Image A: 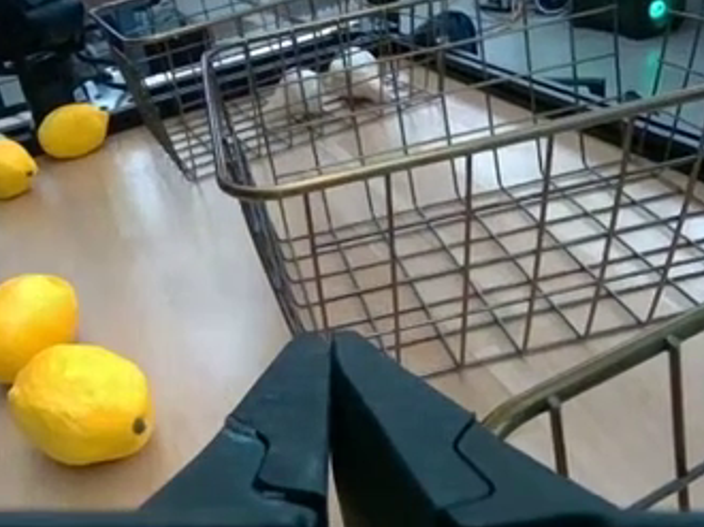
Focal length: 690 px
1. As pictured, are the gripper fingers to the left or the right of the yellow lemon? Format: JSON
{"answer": "right"}
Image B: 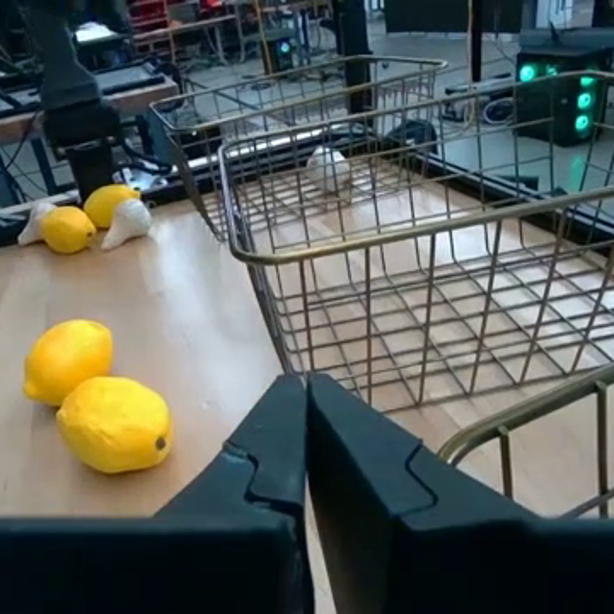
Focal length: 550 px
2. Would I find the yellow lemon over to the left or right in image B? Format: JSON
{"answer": "left"}
